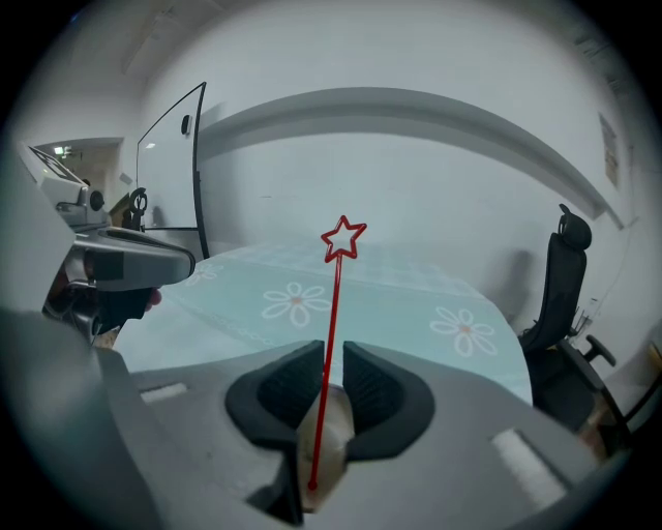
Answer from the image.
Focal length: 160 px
Prompt: Between the spot at pixel column 280, row 293 and the spot at pixel column 267, row 138, which is nearer the lens?
Response: The spot at pixel column 280, row 293.

Prompt: closer one? the spot at pixel column 389, row 301 / the spot at pixel column 300, row 247
Response: The spot at pixel column 389, row 301.

Prompt: Does the camera see the spot at pixel column 321, row 262 from a shorter distance than the spot at pixel column 288, row 139? Yes or no?
Response: Yes.

Prompt: Could you check if the spot at pixel column 235, row 251 is closer to the camera than 1000 mm? Yes or no?
Response: Yes.

Prompt: How far is the spot at pixel column 267, row 138 from the spot at pixel column 321, row 262?
Response: ~832 mm.

